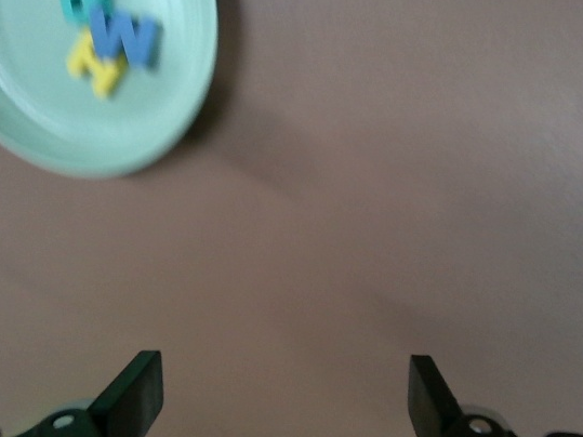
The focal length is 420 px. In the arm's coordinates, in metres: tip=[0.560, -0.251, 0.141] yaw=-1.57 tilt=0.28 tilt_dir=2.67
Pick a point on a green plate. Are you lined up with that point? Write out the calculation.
Green plate: pixel (43, 114)
Spot straight below the gripper: (324, 236)
Gap right in the image ≈ -0.192 m
Gap up in the image ≈ 0.088 m
Image right, in the arm's axes = (cos(yaw), sin(yaw)) = (cos(-1.57), sin(-1.57)) = (0.001, -1.000)
Image up, in the arm's axes = (-sin(yaw), cos(yaw)) = (1.000, 0.001)
Move = gap right * image right + gap up * image up = -0.192 * (0.001, -1.000) + 0.088 * (1.000, 0.001) = (0.088, 0.192) m
Goal = tip + move = (0.560, -0.251) + (0.088, 0.192) = (0.648, -0.059) m
Length of the move = sqrt(0.088^2 + 0.192^2) = 0.211 m
Lined up (within 0.02 m)? 0.211 >= 0.02, so no
